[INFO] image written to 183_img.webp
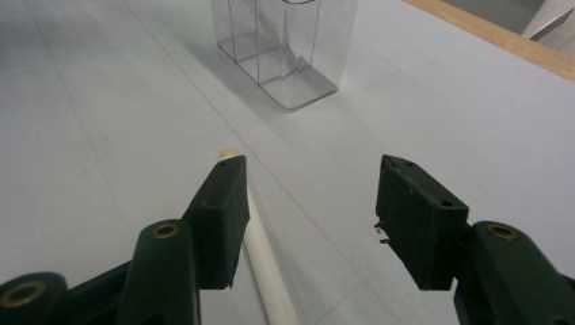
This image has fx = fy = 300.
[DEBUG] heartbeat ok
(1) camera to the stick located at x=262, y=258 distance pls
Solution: Around 15.5 centimeters.
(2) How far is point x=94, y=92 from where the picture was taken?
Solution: Around 24.6 centimeters.
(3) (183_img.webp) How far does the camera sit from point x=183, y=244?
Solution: Around 6.2 centimeters.
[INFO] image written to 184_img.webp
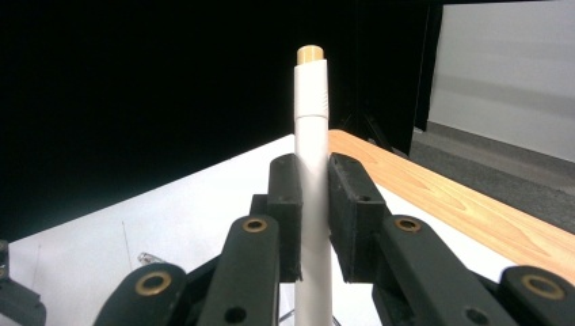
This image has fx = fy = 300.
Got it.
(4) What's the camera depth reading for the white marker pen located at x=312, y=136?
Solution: Around 9.3 centimeters.
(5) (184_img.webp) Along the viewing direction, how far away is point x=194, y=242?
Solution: Around 33.4 centimeters.
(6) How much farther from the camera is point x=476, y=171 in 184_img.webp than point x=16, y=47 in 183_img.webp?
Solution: 111.6 centimeters.
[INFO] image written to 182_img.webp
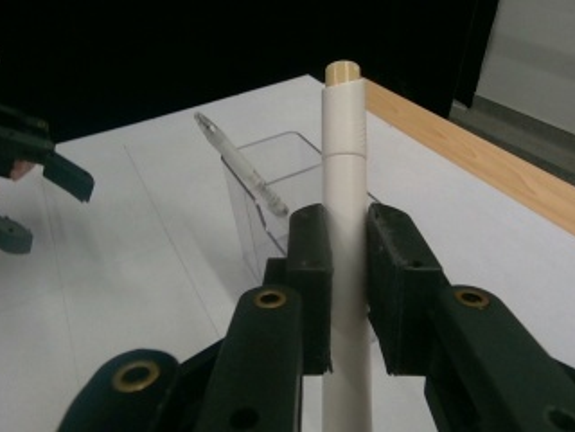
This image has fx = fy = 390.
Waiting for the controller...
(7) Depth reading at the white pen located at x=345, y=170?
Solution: Around 9.2 centimeters.
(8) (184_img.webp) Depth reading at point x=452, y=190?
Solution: Around 37.9 centimeters.
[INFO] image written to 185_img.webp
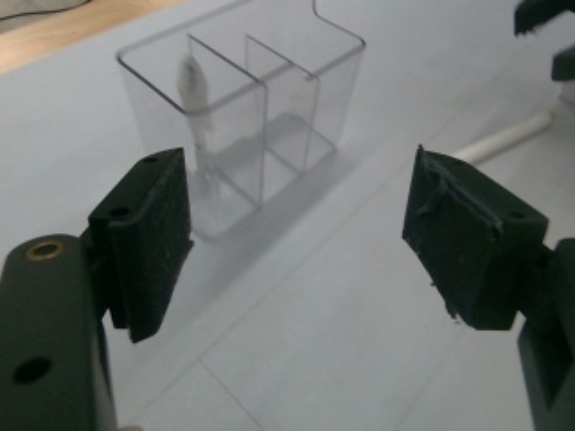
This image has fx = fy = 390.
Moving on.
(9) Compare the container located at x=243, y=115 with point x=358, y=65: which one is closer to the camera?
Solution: The container located at x=243, y=115.
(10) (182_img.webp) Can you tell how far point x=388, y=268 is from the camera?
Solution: Around 7.5 centimeters.
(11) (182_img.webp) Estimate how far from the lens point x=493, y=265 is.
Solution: Around 30.6 centimeters.
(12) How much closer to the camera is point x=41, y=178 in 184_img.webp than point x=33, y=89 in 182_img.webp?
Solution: 10.9 centimeters.
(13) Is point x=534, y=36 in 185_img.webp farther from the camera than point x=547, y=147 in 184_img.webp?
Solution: Nope.
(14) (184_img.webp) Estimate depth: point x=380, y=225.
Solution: Around 7.2 centimeters.
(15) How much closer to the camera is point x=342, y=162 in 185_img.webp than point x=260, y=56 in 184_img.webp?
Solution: 57.8 centimeters.
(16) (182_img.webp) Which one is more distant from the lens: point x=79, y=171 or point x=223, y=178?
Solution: Point x=223, y=178.
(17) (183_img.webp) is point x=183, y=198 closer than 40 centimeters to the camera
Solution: Yep.
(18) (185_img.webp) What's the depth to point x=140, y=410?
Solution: Around 18.0 centimeters.
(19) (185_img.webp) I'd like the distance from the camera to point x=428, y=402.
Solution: Around 19.5 centimeters.
